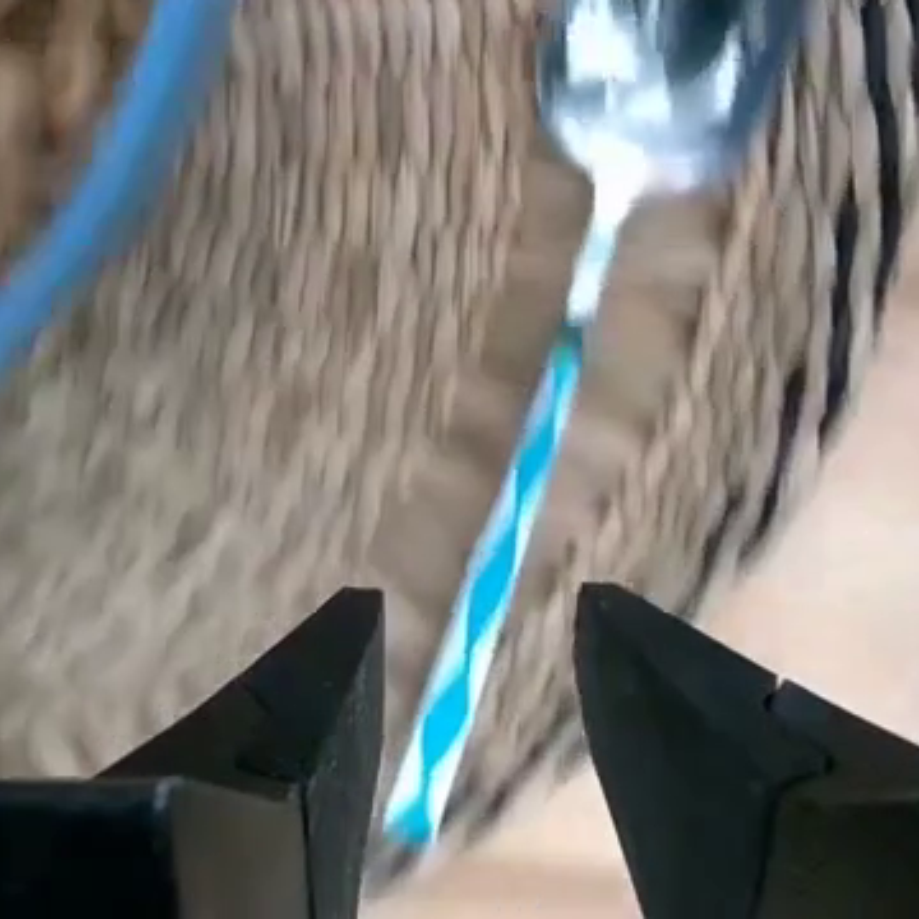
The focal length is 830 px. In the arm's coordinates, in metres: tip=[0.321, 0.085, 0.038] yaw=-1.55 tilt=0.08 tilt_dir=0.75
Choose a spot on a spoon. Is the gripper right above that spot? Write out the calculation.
Spoon: at (659, 67)
Spot straight below the gripper: (483, 490)
Gap right in the image ≈ 0.025 m
Gap up in the image ≈ 0.071 m
Image right, in the arm's axes = (cos(yaw), sin(yaw)) = (cos(-1.55), sin(-1.55)) = (0.021, -1.000)
Image up, in the arm's axes = (-sin(yaw), cos(yaw)) = (1.000, 0.021)
Move = gap right * image right + gap up * image up = 0.025 * (0.021, -1.000) + 0.071 * (1.000, 0.021) = (0.072, -0.024) m
New position = tip + move = (0.321, 0.085) + (0.072, -0.024) = (0.393, 0.061) m
Length of the move = sqrt(0.072^2 + (-0.024)^2) = 0.076 m
Lined up (within 0.02 m)? 0.076 >= 0.02, so no
